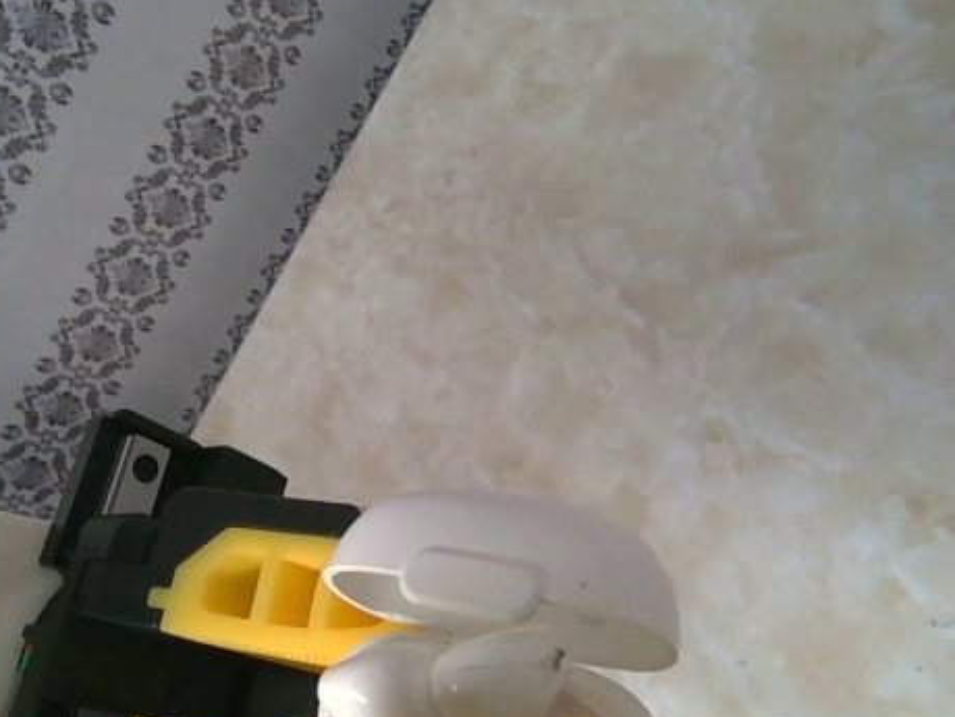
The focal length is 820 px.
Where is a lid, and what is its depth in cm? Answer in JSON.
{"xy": [451, 560], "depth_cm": 10.1}
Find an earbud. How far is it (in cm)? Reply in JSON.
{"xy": [497, 682], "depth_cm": 9.6}
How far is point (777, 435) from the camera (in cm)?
38.9
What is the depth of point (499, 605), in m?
0.10
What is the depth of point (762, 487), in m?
0.39
